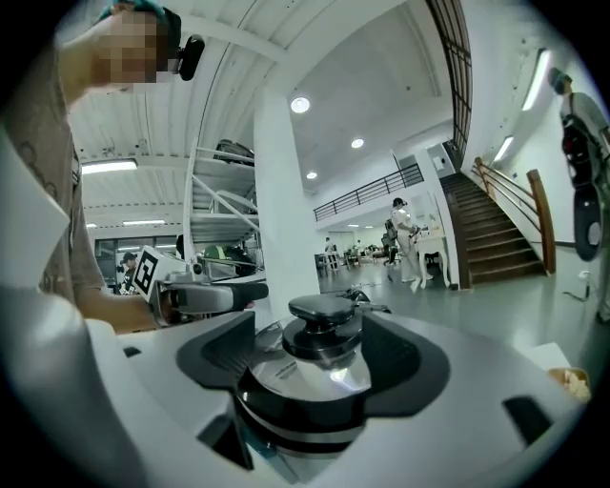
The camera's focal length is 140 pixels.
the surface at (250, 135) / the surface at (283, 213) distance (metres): 1.39
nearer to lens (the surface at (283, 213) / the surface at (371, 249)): surface at (283, 213)
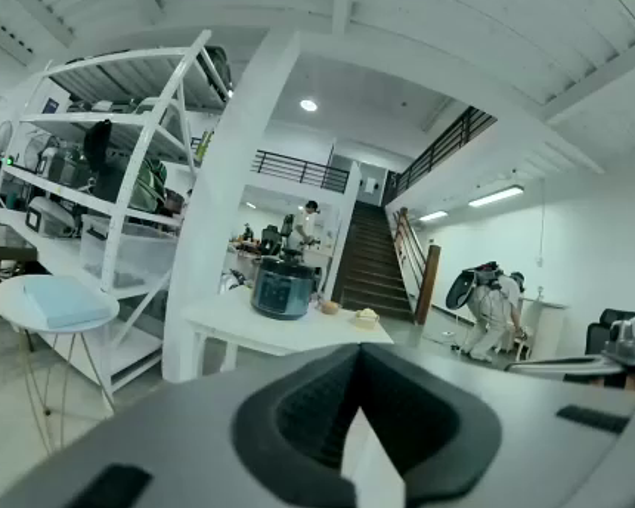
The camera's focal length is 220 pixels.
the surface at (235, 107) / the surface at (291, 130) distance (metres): 6.86
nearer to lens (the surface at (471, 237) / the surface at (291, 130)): surface at (471, 237)
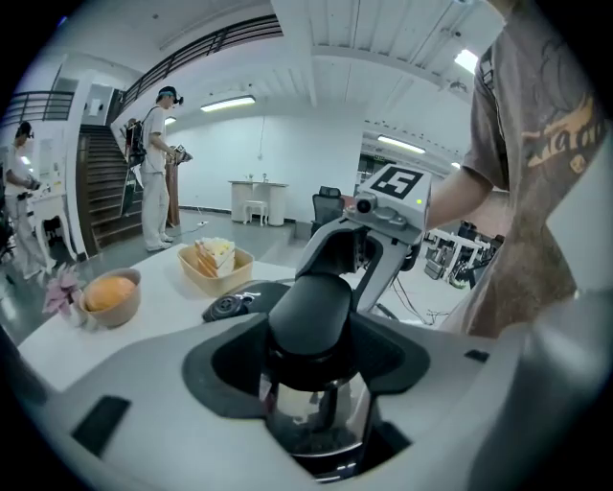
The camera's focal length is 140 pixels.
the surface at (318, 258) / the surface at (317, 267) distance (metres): 0.01
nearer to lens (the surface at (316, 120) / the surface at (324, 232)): surface at (324, 232)
